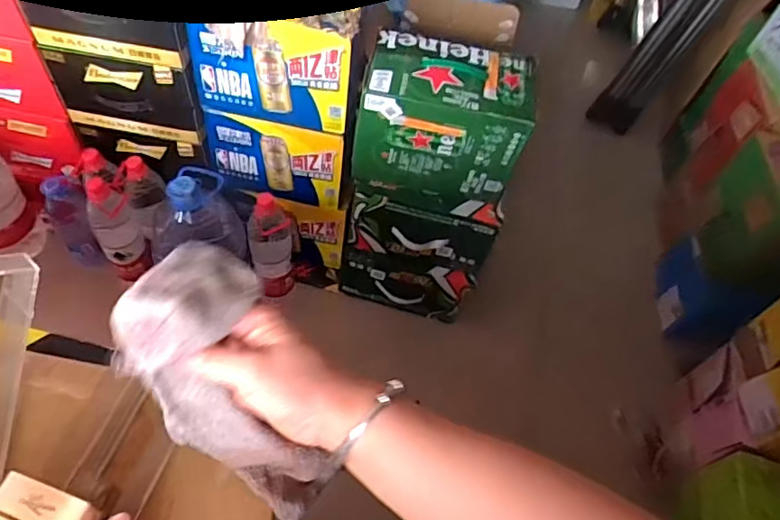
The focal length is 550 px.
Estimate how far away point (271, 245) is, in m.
1.092
